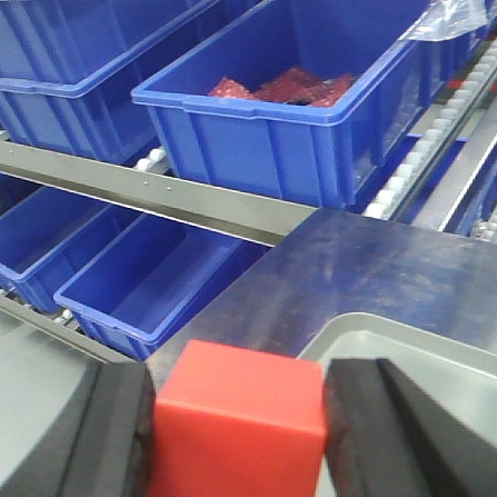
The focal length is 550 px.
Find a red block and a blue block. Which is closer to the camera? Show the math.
Red block: at (241, 427), depth ≈ 10.0 cm
Blue block: at (300, 155), depth ≈ 70.2 cm
Compare the depths: 10.0 < 70.2
Closer: red block
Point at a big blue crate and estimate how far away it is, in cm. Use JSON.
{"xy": [157, 275], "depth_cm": 151.4}
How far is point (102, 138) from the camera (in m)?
0.959
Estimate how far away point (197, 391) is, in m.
0.105
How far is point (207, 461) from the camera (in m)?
0.104
